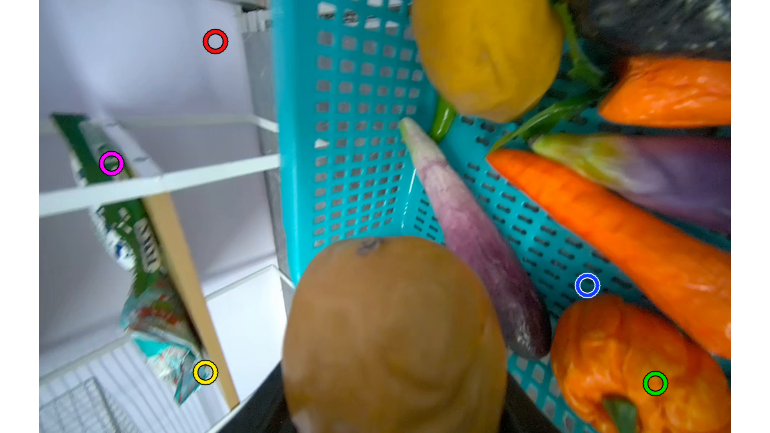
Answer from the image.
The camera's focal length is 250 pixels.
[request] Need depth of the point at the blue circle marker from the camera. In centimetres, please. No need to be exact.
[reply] Roughly 16 cm
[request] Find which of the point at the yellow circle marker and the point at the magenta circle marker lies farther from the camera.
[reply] The point at the yellow circle marker
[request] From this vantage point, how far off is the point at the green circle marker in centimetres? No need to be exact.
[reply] Roughly 10 cm
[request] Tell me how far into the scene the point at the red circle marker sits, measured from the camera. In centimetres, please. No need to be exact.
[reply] Roughly 33 cm
